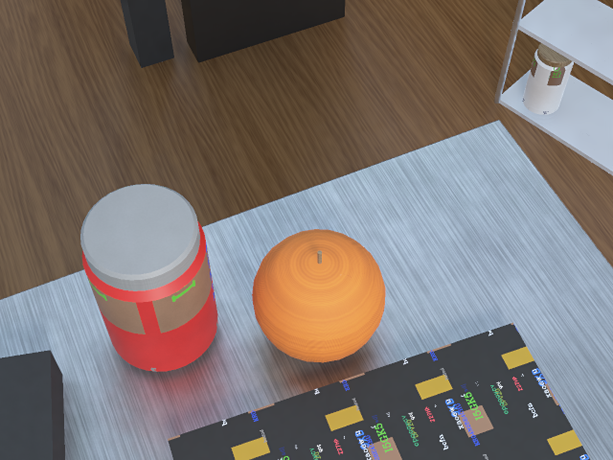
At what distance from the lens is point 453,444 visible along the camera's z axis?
50.9 centimetres

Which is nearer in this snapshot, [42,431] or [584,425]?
[42,431]

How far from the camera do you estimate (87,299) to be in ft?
1.912

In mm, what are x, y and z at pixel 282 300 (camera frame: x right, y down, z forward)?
(-14, 40, 509)

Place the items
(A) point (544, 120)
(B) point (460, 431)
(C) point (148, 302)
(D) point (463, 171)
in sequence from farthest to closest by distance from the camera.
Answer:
(A) point (544, 120) > (D) point (463, 171) > (B) point (460, 431) > (C) point (148, 302)

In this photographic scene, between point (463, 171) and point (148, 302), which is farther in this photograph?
point (463, 171)

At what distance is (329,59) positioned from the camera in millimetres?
1957

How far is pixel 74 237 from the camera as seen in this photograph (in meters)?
1.691

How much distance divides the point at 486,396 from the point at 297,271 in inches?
5.22

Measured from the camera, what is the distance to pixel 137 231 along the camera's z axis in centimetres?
48.1

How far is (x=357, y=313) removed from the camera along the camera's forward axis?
0.510 meters

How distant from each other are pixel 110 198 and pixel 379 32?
1.594 meters

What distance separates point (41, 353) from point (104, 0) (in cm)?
168.0

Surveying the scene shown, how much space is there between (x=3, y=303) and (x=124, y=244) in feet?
0.490

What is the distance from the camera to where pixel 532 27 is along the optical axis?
170.5 cm

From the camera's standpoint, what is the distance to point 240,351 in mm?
562

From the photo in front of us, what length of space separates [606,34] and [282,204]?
4.151 feet

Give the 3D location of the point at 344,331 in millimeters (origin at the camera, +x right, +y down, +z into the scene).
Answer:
(21, 57, 510)

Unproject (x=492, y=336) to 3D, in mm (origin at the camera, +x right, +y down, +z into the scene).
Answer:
(113, 65, 548)

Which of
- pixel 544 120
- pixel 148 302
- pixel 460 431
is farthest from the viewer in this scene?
pixel 544 120

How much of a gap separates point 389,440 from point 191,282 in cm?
14.3

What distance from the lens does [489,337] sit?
21.55 inches
